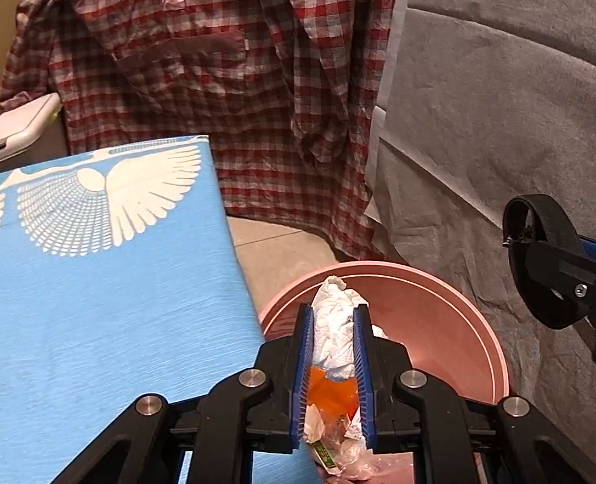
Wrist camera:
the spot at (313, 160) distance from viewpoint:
23.4 inches
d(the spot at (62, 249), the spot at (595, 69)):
20.1 inches
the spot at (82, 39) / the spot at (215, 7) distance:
12.7 inches
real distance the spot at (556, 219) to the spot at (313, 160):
19.7 inches
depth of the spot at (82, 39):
20.2 inches
